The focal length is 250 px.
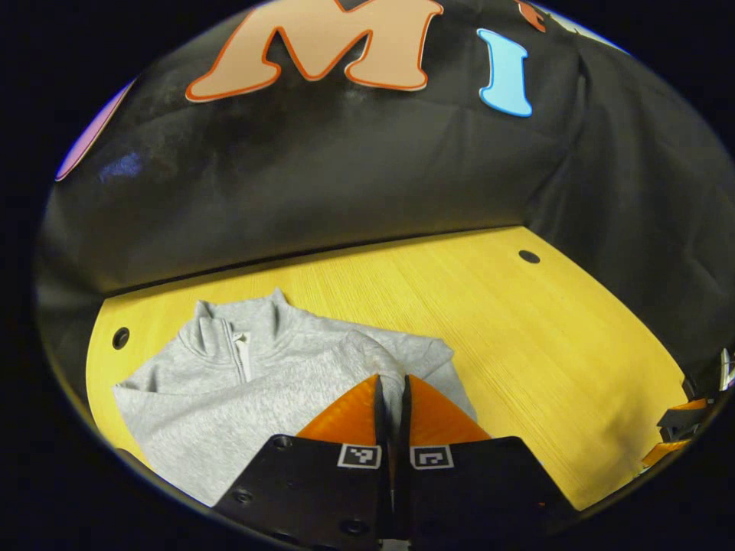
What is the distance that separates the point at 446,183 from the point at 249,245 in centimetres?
35.5

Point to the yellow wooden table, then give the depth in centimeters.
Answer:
(521, 345), 26.9 centimeters

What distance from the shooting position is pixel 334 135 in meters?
0.283

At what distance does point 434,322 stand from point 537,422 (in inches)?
7.90

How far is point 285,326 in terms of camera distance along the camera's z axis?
0.284 meters

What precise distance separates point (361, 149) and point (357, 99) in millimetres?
88

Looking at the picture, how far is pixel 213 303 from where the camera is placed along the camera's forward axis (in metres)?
0.329

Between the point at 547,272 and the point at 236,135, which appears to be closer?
the point at 236,135

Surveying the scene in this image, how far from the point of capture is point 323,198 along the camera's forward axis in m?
0.347

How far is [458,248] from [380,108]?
0.327 m

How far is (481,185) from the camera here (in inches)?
16.18

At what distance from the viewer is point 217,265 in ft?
1.225

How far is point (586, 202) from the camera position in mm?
441

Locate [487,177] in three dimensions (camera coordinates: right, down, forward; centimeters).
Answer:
(22.7, -22.1, 40.0)

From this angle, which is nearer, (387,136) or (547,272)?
(387,136)

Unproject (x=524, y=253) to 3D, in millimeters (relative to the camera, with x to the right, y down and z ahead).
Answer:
(343, -56, 456)

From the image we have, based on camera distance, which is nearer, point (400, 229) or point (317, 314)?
point (317, 314)

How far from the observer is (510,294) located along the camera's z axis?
353mm

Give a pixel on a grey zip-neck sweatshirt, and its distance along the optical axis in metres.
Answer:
[245,383], 0.214 metres
